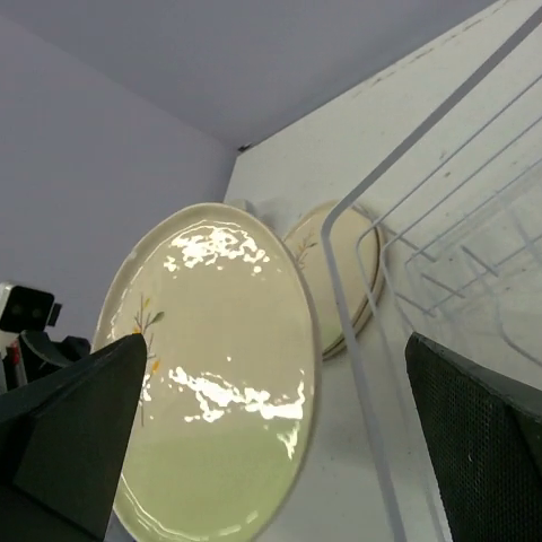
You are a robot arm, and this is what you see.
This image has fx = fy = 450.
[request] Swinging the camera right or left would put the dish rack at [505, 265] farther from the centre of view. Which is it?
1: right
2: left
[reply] 2
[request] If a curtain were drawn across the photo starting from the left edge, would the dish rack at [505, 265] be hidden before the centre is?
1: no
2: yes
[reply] 1
